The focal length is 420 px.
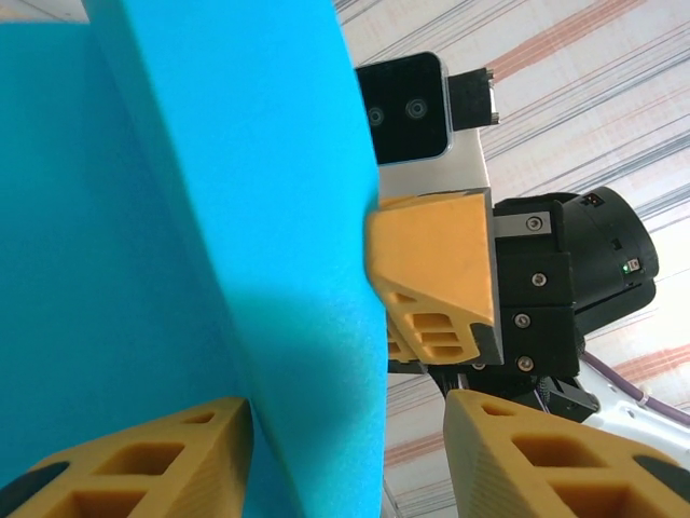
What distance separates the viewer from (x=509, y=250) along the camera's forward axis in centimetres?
16.4

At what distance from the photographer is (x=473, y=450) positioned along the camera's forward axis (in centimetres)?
7.4

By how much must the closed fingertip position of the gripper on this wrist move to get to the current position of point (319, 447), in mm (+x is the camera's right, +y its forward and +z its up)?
(-5, -1, -8)

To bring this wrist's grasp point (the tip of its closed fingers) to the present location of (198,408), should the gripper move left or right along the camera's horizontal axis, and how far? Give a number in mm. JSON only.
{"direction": "left", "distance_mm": 29}

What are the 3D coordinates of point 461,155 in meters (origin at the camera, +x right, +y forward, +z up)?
(0.052, 0.178, 0.043)

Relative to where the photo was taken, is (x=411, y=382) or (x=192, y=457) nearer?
(x=192, y=457)

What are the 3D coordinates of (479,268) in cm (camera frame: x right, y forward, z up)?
(3.3, 10.1, -0.3)

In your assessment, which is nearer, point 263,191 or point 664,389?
point 263,191

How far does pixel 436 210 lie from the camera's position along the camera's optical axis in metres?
0.10

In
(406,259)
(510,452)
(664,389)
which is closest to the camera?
(510,452)

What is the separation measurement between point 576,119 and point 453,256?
655 millimetres

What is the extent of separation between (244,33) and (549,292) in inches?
5.19

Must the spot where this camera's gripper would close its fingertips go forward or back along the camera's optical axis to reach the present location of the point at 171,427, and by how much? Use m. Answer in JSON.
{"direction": "back", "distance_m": 0.019}

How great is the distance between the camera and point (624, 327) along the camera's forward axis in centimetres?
64.6

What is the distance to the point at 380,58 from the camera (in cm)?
67.9

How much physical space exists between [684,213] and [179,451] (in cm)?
76.8

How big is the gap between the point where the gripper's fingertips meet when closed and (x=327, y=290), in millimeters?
28

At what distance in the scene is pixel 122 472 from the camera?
0.226 feet

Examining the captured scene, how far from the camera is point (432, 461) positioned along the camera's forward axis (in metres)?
0.75

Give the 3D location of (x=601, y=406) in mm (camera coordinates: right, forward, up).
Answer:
(166, 265, -96)

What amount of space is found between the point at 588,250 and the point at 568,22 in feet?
1.87

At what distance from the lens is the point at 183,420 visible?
0.08 metres

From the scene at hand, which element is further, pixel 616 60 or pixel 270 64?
pixel 616 60

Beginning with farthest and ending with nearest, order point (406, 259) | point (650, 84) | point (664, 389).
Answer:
point (664, 389)
point (650, 84)
point (406, 259)

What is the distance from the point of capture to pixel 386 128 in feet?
0.58

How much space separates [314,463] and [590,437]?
55 mm

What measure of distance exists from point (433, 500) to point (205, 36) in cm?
86.4
